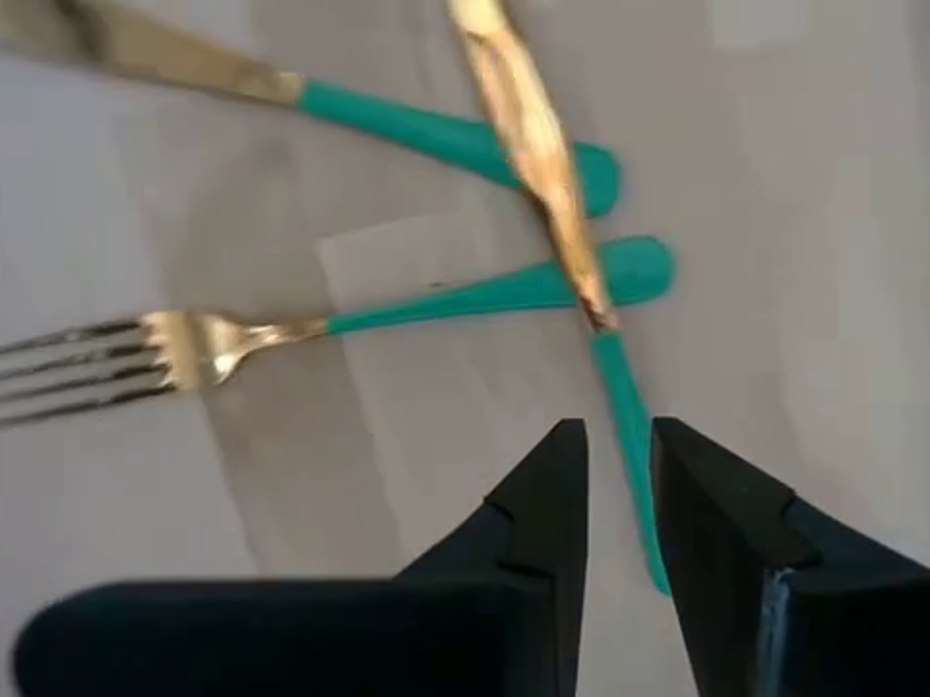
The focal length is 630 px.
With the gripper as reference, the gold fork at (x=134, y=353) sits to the left.
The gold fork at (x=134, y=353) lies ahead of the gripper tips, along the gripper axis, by 82 millimetres.
